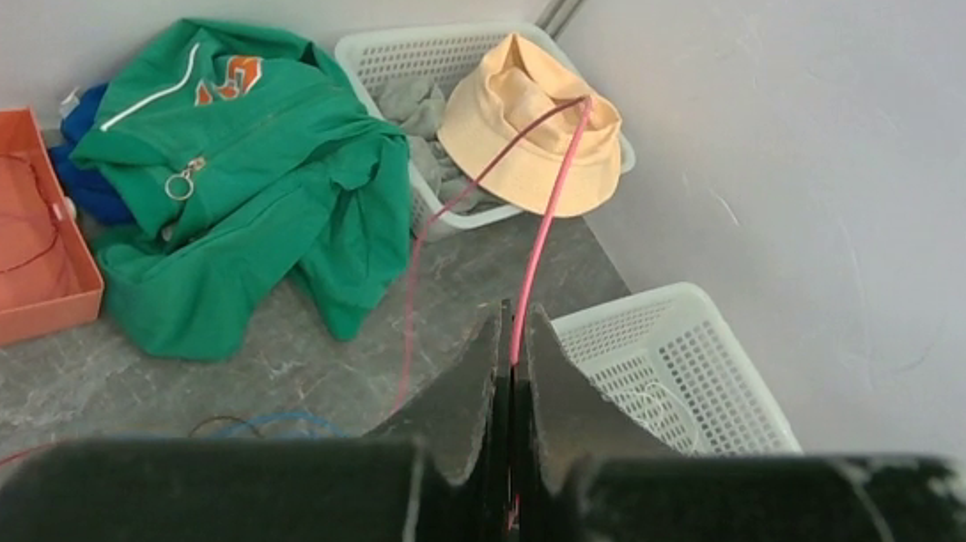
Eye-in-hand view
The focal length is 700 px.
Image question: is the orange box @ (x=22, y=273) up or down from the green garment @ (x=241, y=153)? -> down
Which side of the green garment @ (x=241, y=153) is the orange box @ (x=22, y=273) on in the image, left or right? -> left
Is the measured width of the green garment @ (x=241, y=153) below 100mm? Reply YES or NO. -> NO
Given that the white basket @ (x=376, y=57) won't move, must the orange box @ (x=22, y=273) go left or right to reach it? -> right
